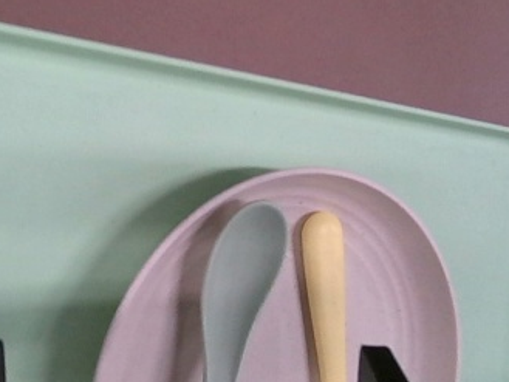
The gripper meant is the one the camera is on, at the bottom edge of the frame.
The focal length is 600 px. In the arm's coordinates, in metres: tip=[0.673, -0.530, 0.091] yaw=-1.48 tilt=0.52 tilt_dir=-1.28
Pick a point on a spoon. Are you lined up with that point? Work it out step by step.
Spoon: at (248, 254)
Spot straight below the gripper: (108, 326)
Gap right in the picture ≈ 0.062 m
Gap up in the picture ≈ 0.019 m
Picture right, in the arm's axes = (cos(yaw), sin(yaw)) = (cos(-1.48), sin(-1.48)) = (0.091, -0.996)
Picture up, in the arm's axes = (-sin(yaw), cos(yaw)) = (0.996, 0.091)
Move = gap right × picture right + gap up × picture up = 0.062 × (0.091, -0.996) + 0.019 × (0.996, 0.091) = (0.025, -0.060) m
Target = tip + move = (0.673, -0.530) + (0.025, -0.060) = (0.698, -0.590) m
Length of the move = √(0.025² + (-0.060)²) = 0.065 m
Lined up (within 0.02 m)? 0.065 ≥ 0.02, so no
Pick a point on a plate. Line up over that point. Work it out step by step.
Plate: at (398, 291)
Spot straight below the gripper: (108, 326)
Gap right in the picture ≈ 0.150 m
Gap up in the picture ≈ -0.008 m (as if seen from straight overhead; perspective puts the point's pixel above the landing spot)
Picture right, in the arm's axes = (cos(yaw), sin(yaw)) = (cos(-1.48), sin(-1.48)) = (0.091, -0.996)
Picture up, in the arm's axes = (-sin(yaw), cos(yaw)) = (0.996, 0.091)
Move = gap right × picture right + gap up × picture up = 0.150 × (0.091, -0.996) + (-0.008) × (0.996, 0.091) = (0.006, -0.150) m
Target = tip + move = (0.673, -0.530) + (0.006, -0.150) = (0.679, -0.680) m
Length of the move = √(0.006² + (-0.150)²) = 0.150 m
Already lined up (within 0.02 m)? 0.150 ≥ 0.02, so no
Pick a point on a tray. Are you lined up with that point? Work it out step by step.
Tray: at (34, 160)
Spot straight below the gripper: (108, 326)
Gap right in the picture ≈ -0.021 m
Gap up in the picture ≈ 0.061 m
Picture right, in the arm's axes = (cos(yaw), sin(yaw)) = (cos(-1.48), sin(-1.48)) = (0.091, -0.996)
Picture up, in the arm's axes = (-sin(yaw), cos(yaw)) = (0.996, 0.091)
Move = gap right × picture right + gap up × picture up = -0.021 × (0.091, -0.996) + 0.061 × (0.996, 0.091) = (0.059, 0.026) m
Target = tip + move = (0.673, -0.530) + (0.059, 0.026) = (0.732, -0.504) m
Length of the move = √(0.059² + 0.026²) = 0.064 m
Lined up (within 0.02 m)? 0.064 ≥ 0.02, so no
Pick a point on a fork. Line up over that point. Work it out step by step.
Fork: at (324, 252)
Spot straight below the gripper: (108, 326)
Gap right in the picture ≈ 0.102 m
Gap up in the picture ≈ 0.017 m
Picture right, in the arm's axes = (cos(yaw), sin(yaw)) = (cos(-1.48), sin(-1.48)) = (0.091, -0.996)
Picture up, in the arm's axes = (-sin(yaw), cos(yaw)) = (0.996, 0.091)
Move = gap right × picture right + gap up × picture up = 0.102 × (0.091, -0.996) + 0.017 × (0.996, 0.091) = (0.026, -0.100) m
Target = tip + move = (0.673, -0.530) + (0.026, -0.100) = (0.699, -0.630) m
Length of the move = √(0.026² + (-0.100)²) = 0.103 m
Already lined up (within 0.02 m)? 0.103 ≥ 0.02, so no
